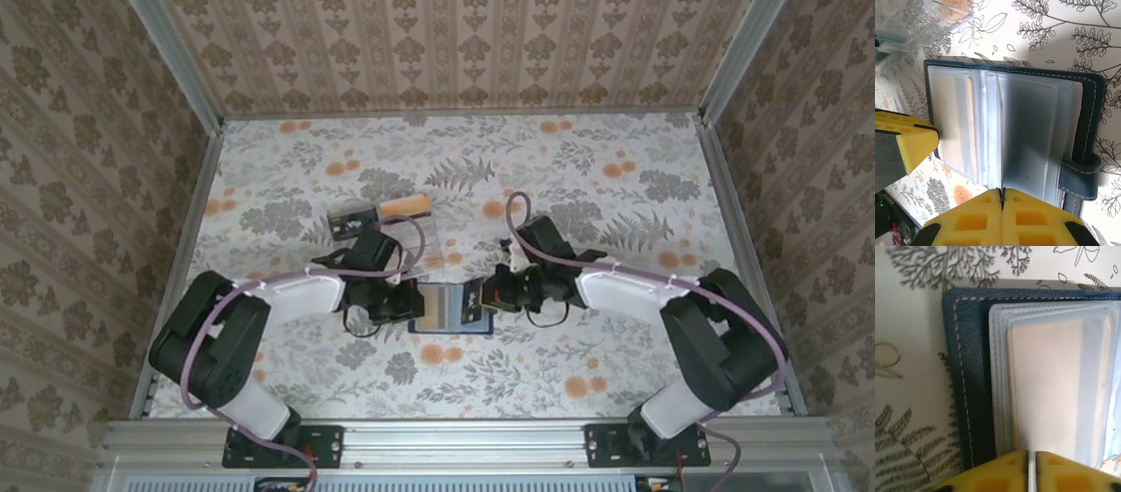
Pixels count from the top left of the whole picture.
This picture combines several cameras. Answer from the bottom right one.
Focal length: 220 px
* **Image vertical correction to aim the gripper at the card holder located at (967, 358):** up
